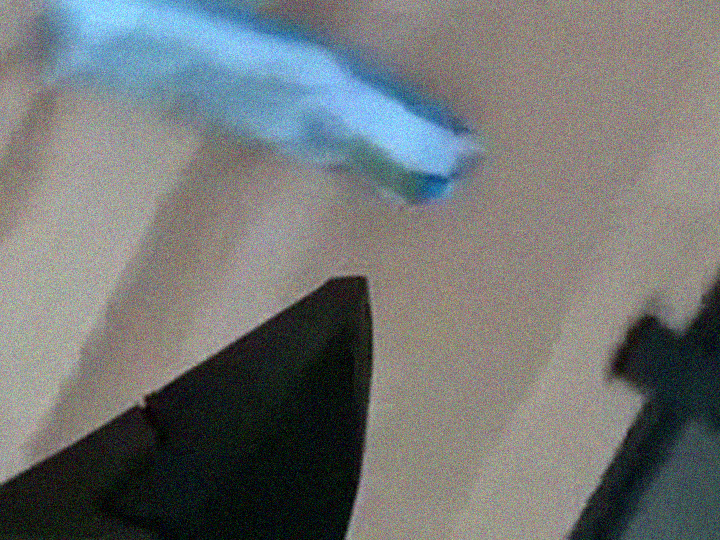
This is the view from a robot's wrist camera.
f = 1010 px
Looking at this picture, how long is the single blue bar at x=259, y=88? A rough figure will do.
134 millimetres
